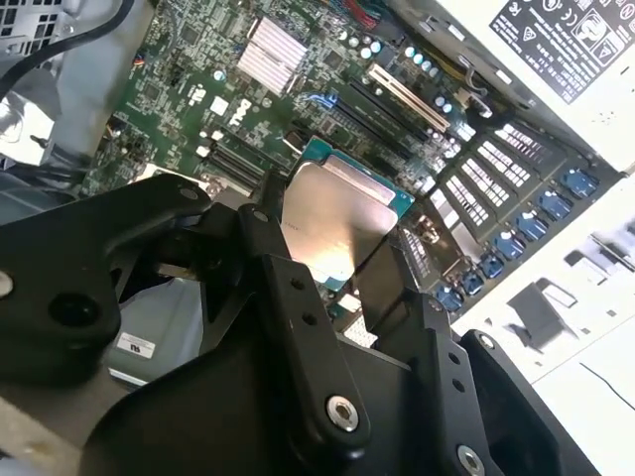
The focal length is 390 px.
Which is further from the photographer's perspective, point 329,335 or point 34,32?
point 34,32

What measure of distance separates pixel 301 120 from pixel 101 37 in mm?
177

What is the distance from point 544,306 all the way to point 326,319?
1.173 feet

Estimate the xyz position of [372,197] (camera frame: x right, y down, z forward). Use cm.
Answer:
(2.0, -1.4, 14.0)

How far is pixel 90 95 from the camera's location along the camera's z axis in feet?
1.160

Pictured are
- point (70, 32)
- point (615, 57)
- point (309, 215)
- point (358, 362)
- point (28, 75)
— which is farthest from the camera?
point (70, 32)

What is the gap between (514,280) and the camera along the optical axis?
266mm

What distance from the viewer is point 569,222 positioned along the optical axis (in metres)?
0.245

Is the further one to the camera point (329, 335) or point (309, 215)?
point (309, 215)

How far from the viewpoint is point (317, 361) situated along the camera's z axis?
6.9 centimetres

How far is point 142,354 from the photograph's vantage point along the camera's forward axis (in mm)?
341

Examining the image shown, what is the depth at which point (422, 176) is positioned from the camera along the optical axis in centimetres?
38.4

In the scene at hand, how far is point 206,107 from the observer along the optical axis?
13.64 inches

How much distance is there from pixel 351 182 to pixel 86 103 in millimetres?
331

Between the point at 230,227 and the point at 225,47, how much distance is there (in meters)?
0.262

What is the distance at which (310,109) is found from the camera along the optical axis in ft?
1.141

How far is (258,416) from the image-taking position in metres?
0.065

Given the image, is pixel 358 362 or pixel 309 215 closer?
pixel 358 362

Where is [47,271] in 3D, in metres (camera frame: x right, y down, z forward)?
(-0.045, 0.006, 0.065)

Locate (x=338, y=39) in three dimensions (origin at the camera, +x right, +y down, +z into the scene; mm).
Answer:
(18, -163, 320)

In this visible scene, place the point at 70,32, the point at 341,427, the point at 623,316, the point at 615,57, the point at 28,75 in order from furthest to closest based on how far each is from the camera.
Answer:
the point at 623,316 → the point at 70,32 → the point at 28,75 → the point at 615,57 → the point at 341,427

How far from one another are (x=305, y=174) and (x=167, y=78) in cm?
26.2

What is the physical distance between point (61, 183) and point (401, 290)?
0.400 m
